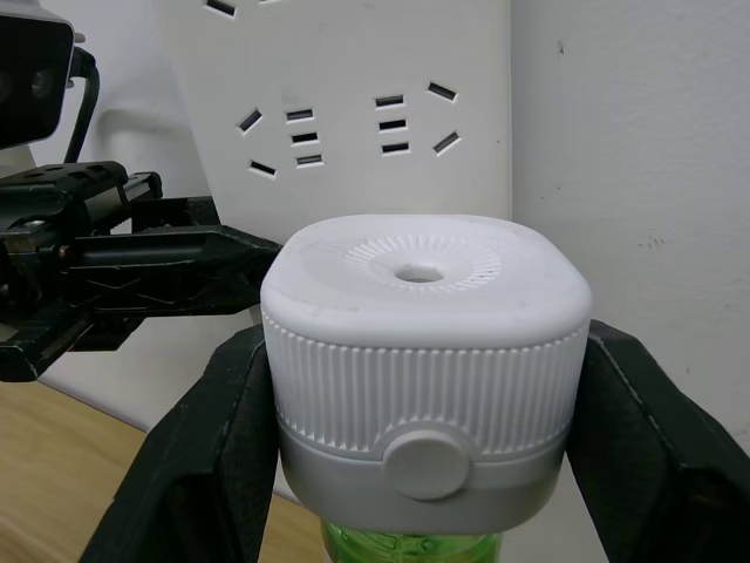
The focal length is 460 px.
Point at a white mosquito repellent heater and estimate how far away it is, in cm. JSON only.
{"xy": [422, 340], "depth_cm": 6.4}
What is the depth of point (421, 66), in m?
0.106
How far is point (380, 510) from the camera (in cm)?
7.4
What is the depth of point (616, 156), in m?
0.169
